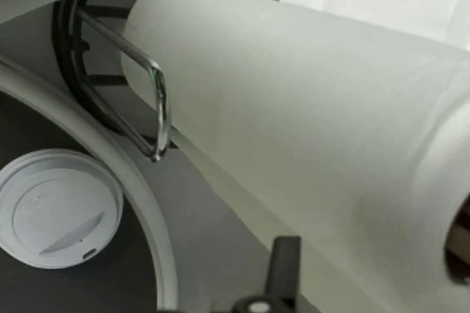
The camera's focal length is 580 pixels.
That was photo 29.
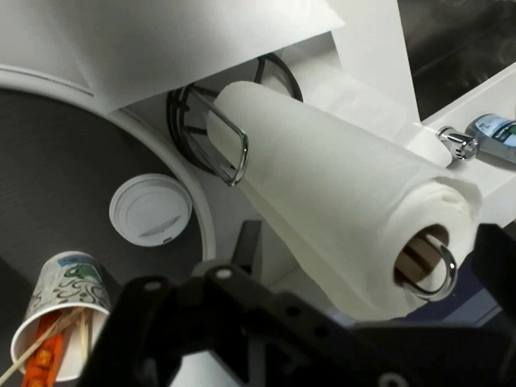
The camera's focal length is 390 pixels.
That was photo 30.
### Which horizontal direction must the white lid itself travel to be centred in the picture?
right

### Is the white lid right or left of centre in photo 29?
left

